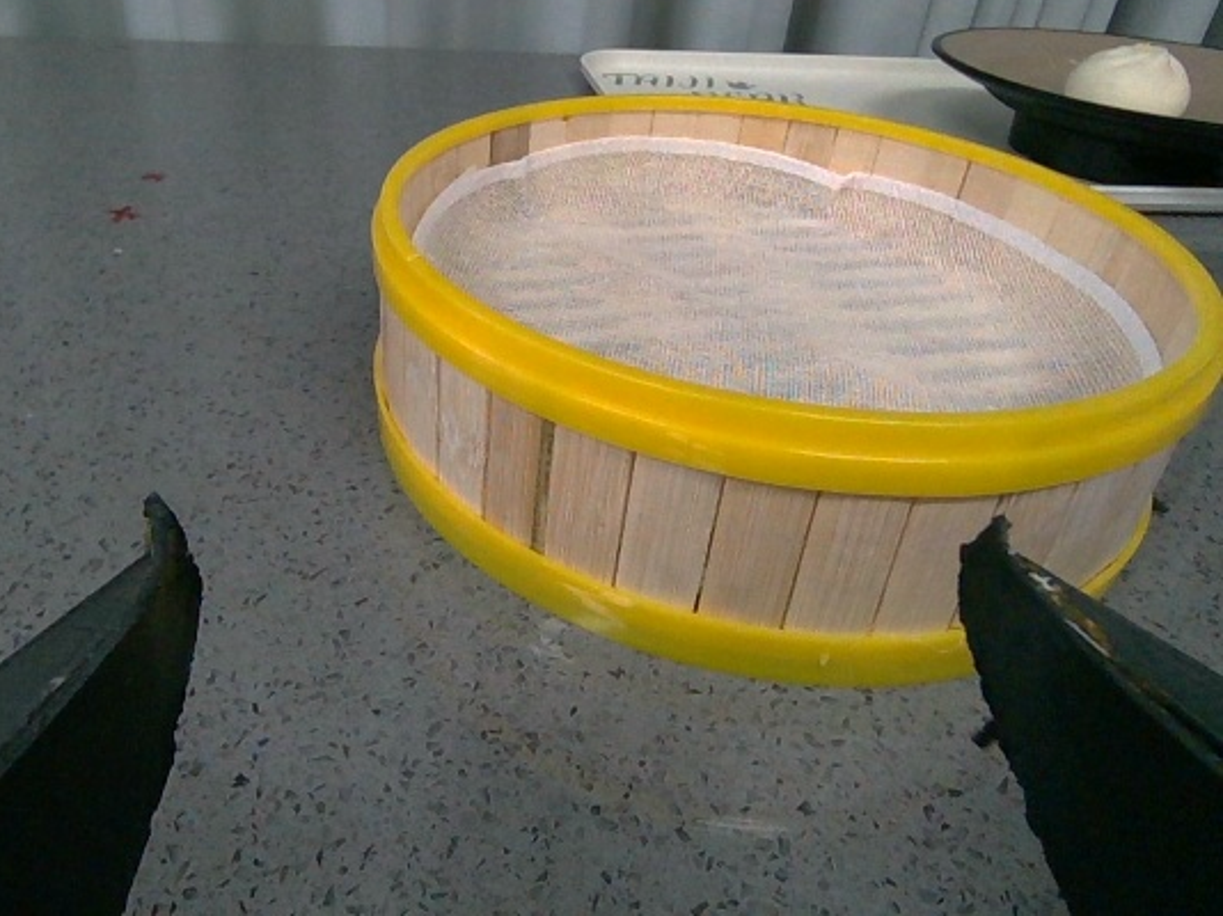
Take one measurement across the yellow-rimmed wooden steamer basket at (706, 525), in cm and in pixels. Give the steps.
Actual span ≈ 17.4 cm
Edges: (382, 330), (1170, 451)
Span in pixels = √((1170 - 382)² + (451 - 330)²) = 797 px
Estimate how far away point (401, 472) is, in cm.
24.1
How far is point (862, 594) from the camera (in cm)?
18.3
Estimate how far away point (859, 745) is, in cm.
18.5
